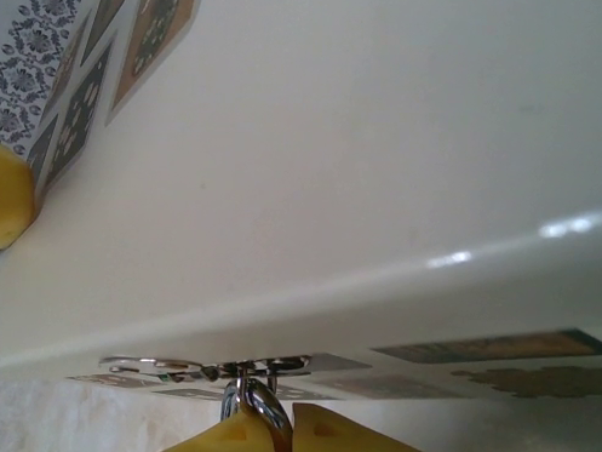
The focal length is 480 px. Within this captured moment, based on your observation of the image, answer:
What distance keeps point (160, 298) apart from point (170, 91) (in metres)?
0.04

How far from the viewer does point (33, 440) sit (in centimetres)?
31.7

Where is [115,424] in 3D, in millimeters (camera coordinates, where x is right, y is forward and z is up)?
(-95, 232, -101)

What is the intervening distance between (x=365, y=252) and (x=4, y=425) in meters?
0.46

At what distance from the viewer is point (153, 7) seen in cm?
10.3

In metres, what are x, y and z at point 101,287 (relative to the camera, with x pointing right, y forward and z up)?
(-0.032, 0.075, -0.010)

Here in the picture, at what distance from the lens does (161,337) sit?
2.39 inches

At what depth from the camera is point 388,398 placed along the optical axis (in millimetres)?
118

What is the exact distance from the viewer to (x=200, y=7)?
8.1 cm

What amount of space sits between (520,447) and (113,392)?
0.21 m

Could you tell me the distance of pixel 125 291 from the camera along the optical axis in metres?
0.07

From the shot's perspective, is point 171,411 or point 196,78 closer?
point 196,78

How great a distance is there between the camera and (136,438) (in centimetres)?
21.2

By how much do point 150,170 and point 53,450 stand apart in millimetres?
287

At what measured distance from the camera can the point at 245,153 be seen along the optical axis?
2.25 inches

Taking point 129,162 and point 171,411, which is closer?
point 129,162

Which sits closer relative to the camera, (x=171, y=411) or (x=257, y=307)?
(x=257, y=307)
